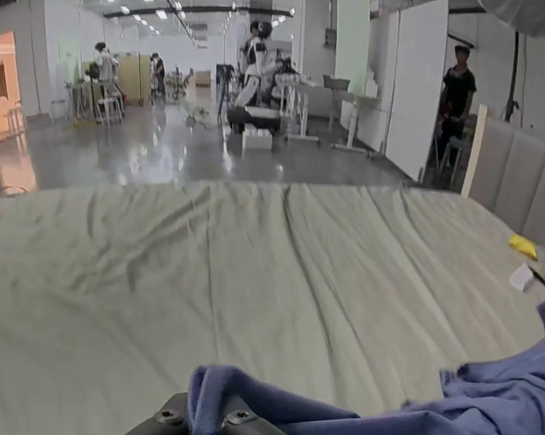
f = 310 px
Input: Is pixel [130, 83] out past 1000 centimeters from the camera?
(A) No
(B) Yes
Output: (A) No
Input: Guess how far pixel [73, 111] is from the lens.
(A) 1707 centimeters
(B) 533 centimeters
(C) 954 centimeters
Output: (B) 533 centimeters
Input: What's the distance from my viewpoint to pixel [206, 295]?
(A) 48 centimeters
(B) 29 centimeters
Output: (A) 48 centimeters
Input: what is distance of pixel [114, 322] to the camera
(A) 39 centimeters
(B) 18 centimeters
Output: (A) 39 centimeters
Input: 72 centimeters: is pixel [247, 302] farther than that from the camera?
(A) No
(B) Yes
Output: (A) No
